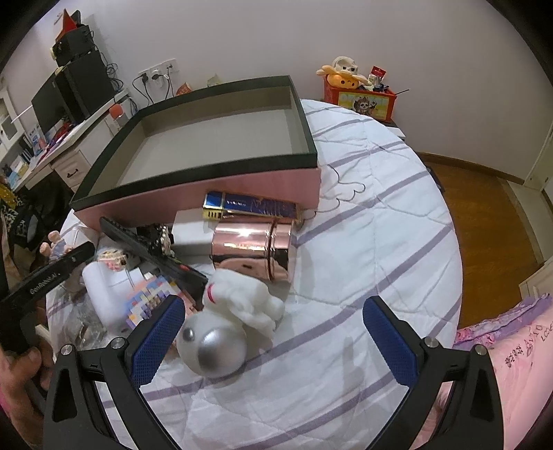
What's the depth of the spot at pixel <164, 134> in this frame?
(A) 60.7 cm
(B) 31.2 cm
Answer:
B
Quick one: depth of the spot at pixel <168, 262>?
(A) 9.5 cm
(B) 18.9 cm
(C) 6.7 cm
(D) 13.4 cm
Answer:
D
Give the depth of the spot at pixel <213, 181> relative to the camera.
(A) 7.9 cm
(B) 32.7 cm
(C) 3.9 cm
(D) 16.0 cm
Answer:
D
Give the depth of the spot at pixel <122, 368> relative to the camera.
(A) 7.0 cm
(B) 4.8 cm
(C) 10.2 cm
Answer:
B
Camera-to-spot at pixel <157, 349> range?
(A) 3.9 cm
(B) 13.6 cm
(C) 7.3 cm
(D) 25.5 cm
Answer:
C
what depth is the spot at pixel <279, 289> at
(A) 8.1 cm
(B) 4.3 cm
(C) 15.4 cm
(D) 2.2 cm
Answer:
C
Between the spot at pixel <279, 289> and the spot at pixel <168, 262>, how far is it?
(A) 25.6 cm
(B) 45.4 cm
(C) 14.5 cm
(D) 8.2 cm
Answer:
D
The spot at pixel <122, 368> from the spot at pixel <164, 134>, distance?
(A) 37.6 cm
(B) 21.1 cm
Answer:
A
